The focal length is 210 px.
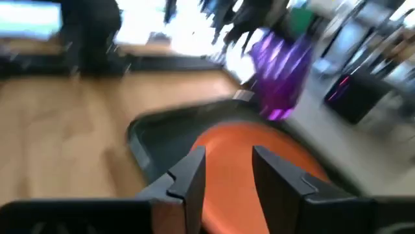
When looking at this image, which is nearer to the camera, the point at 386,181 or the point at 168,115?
the point at 168,115

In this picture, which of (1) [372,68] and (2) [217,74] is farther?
(1) [372,68]

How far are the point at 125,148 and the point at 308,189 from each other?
1.151 feet

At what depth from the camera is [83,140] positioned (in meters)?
0.351

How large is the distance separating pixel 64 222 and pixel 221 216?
306 millimetres

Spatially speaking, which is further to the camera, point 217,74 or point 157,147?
point 217,74

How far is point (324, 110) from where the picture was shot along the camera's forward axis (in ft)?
10.061

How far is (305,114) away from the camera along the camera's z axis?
2.814m

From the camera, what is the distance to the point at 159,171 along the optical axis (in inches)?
13.65

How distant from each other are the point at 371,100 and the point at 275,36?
10.522 ft

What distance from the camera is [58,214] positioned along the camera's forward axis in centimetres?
3.5

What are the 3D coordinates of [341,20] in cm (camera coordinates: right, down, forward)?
(203.7, -148.8, 321.1)

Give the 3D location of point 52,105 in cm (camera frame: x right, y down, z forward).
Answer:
(-29.5, -2.4, 39.2)

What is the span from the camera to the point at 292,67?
0.283 metres

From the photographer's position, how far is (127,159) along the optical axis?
34.6 cm

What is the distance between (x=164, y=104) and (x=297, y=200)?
45.4cm

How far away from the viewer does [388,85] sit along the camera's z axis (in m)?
2.692
